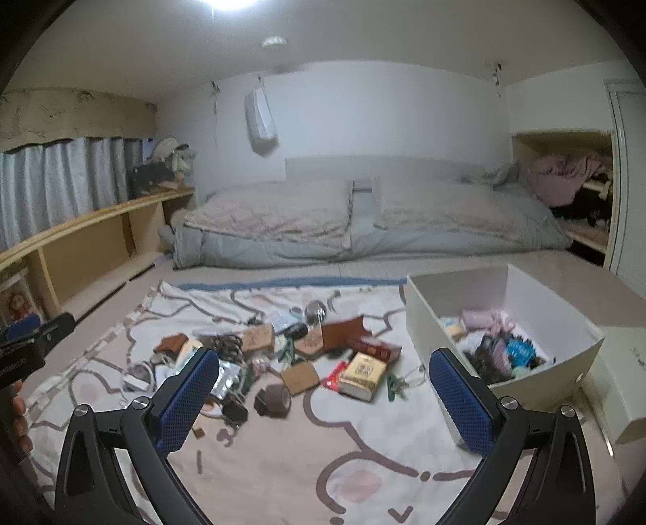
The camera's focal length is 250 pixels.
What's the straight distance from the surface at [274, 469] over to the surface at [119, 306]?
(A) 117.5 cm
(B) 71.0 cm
(B) 71.0 cm
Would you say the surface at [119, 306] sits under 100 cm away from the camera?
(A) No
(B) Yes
(B) Yes
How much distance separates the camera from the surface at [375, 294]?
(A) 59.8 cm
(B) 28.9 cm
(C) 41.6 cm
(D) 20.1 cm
(A) 59.8 cm
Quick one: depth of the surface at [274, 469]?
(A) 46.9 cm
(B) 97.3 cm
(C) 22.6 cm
(C) 22.6 cm
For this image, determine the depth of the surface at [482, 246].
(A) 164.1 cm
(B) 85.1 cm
(B) 85.1 cm
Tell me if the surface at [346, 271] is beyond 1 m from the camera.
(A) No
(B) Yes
(A) No
